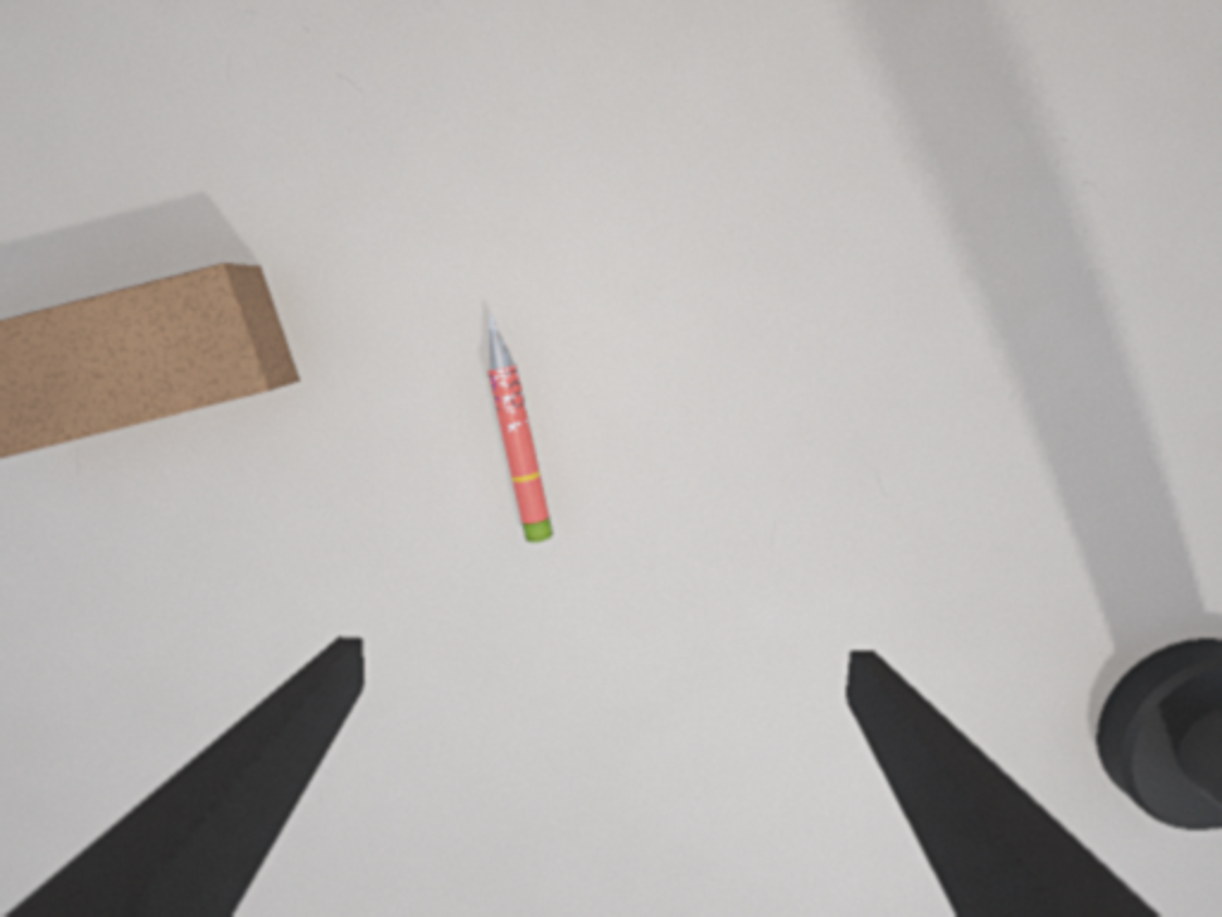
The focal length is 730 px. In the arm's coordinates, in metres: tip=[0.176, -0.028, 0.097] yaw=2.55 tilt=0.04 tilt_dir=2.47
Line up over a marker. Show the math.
Marker: at (519, 440)
Where the gripper would land: (594, 446)
Offset right in the picture ≈ -0.031 m
Offset up in the picture ≈ 0.005 m
Picture right, in the arm's axes = (cos(yaw), sin(yaw)) = (cos(2.55), sin(2.55)) = (-0.830, 0.558)
Picture up, in the arm's axes = (-sin(yaw), cos(yaw)) = (-0.558, -0.830)
Move = offset right × picture right + offset up × picture up = -0.031 × (-0.830, 0.558) + 0.005 × (-0.558, -0.830) = (0.023, -0.021) m
New position = tip + move = (0.176, -0.028) + (0.023, -0.021) = (0.199, -0.049) m
Distance to move = √(0.023² + (-0.021)²) = 0.031 m
Lined up before moving (within 0.02 m)? 0.031 ≥ 0.02, so no
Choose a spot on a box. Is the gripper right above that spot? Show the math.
Box: at (139, 357)
Where the gripper would land: (594, 446)
Offset right in the picture ≈ -0.166 m
Offset up in the picture ≈ 0.037 m
Picture right, in the arm's axes = (cos(yaw), sin(yaw)) = (cos(2.55), sin(2.55)) = (-0.830, 0.558)
Picture up, in the arm's axes = (-sin(yaw), cos(yaw)) = (-0.558, -0.830)
Move = offset right × picture right + offset up × picture up = -0.166 × (-0.830, 0.558) + 0.037 × (-0.558, -0.830) = (0.117, -0.123) m
New position = tip + move = (0.176, -0.028) + (0.117, -0.123) = (0.293, -0.151) m
Distance to move = √(0.117² + (-0.123)²) = 0.170 m
Lined up (within 0.02 m)? 0.170 ≥ 0.02, so no
